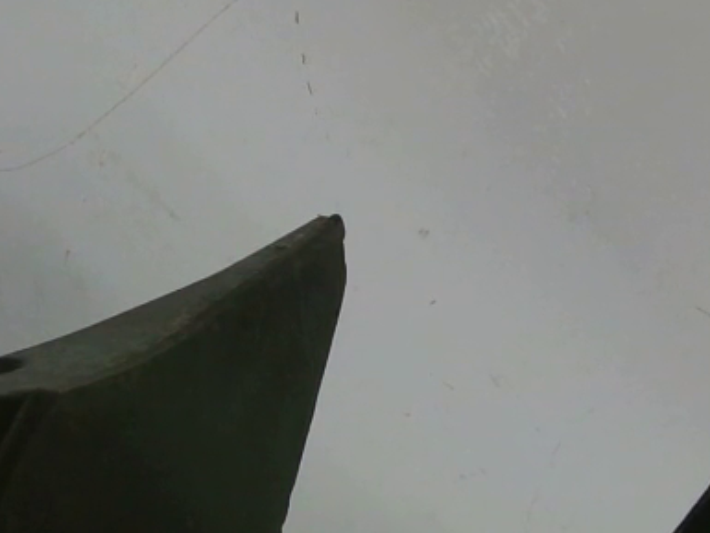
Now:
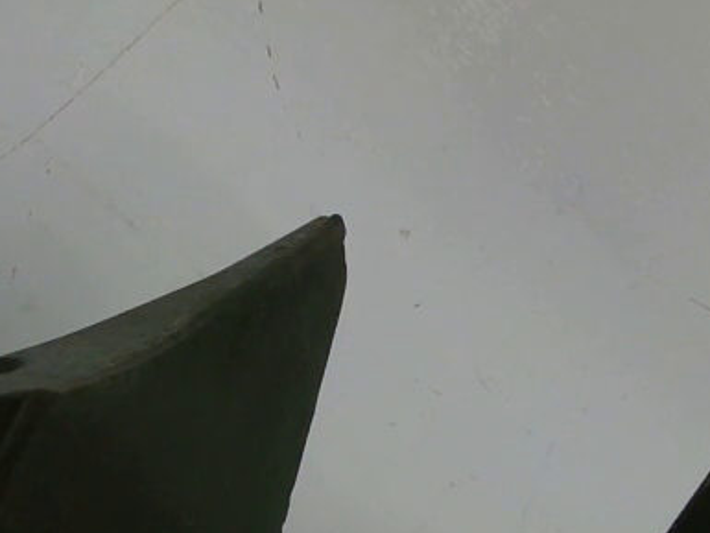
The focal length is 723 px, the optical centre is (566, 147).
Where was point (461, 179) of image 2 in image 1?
[479, 184]
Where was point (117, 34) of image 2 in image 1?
[167, 39]
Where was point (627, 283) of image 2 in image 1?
[637, 290]
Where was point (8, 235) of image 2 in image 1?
[64, 219]
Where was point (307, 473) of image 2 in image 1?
[324, 456]
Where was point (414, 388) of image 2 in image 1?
[428, 381]
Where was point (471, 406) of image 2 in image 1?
[482, 401]
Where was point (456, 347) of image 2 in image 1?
[469, 344]
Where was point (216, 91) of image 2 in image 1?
[254, 94]
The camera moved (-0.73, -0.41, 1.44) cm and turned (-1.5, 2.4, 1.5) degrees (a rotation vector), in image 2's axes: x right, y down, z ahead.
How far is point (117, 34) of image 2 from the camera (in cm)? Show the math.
Match in image 1: (167, 39)
Lens distortion: small
Without the rotation = (167, 39) rotated by (1.5, -2.4, -1.5) degrees = (122, 28)
Parallax in y = 28 − 34 = -6 px, too small to triangulate
Depth ≈ 22.9 cm
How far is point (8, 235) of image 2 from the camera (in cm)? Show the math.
Match in image 1: (64, 219)
Lens distortion: too large to triangulate
Depth ≈ 21.7 cm
